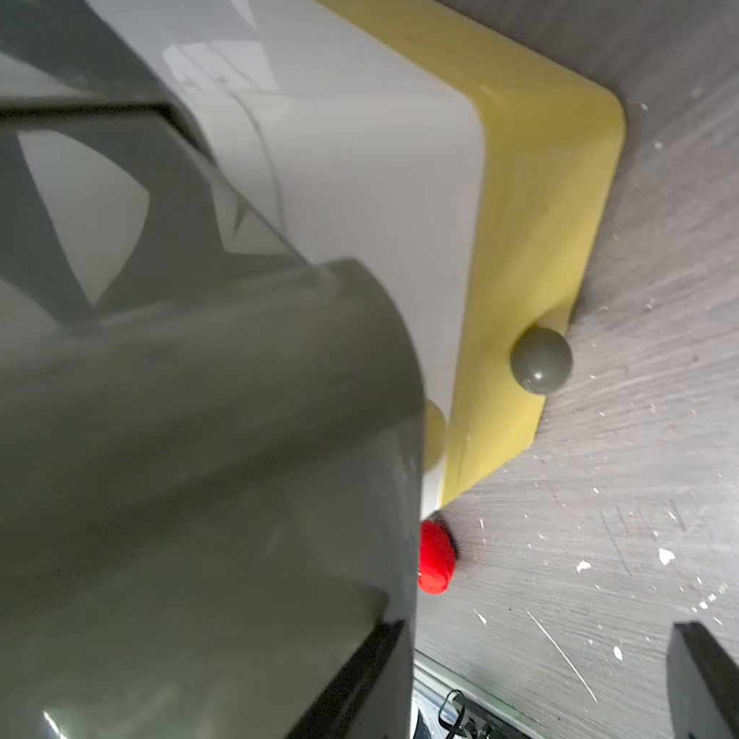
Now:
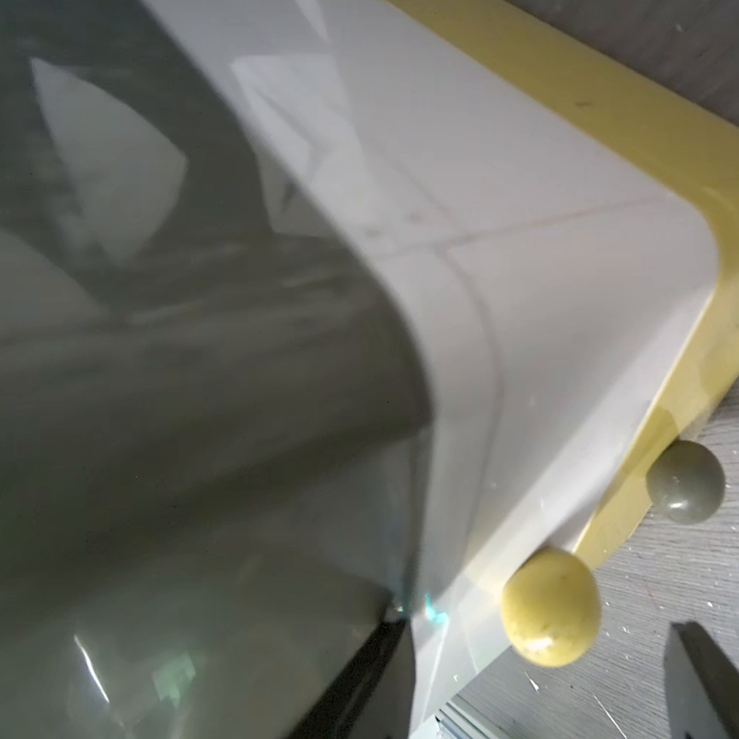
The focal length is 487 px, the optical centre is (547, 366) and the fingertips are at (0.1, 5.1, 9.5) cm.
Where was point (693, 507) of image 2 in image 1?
[546, 377]
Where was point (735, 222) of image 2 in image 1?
[501, 111]
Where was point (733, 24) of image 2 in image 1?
out of view
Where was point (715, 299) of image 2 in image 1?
[491, 170]
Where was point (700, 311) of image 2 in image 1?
[479, 179]
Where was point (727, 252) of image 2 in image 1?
[495, 131]
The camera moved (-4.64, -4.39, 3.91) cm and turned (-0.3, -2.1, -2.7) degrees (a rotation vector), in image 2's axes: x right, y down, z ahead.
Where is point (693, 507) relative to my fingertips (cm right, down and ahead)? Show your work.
In image 1: (546, 377)
Lens distortion: small
With the camera's turn undone = (546, 377) rotated by (0.3, 2.1, 2.7) degrees = (563, 375)
Parallax in y = 375 − 507 = -132 px
Pixels from centre = 375 − 366 = 9 px
Depth = (focal length × move down − pixels from centre × move ahead) / parallax = (487 × (-4.39) − 9 × 3.91) / (-132) = (-2137.93 − 35.19) / (-132) = -2173.12 / (-132) = 16.5 cm
Right of the camera ≈ 5.0 cm
Down from the camera ≈ 4.4 cm
Offset = (right, down, depth) − fingertips = (5.0, 4.4, 16.5) − (0.1, 5.1, 9.5) = (4.9, -0.7, 7.0) cm
Would closing now pinch that exact spot? no
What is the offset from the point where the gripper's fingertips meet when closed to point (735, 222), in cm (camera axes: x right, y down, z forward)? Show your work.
In image 1: (501, 111)
Lens distortion: small
With the camera's turn undone = (501, 111) rotated by (0.3, 2.1, 2.7) degrees = (531, 107)
Parallax in x = 531 − 735 = -204 px
Pixels from centre = 531 − 547 = -16 px
Depth = (focal length × move right − pixels from centre × move ahead) / parallax = (487 × (-4.64) − (-16) × 3.91) / (-204) = (-2259.68 − (-62.56)) / (-204) = -2197.12 / (-204) = 10.8 cm
Right of the camera ≈ 4.2 cm
Down from the camera ≈ -3.0 cm
Offset = (right, down, depth) − fingertips = (4.2, -3.0, 10.8) − (0.1, 5.1, 9.5) = (4.1, -8.1, 1.3) cm
Would closing now pinch that exact spot? no
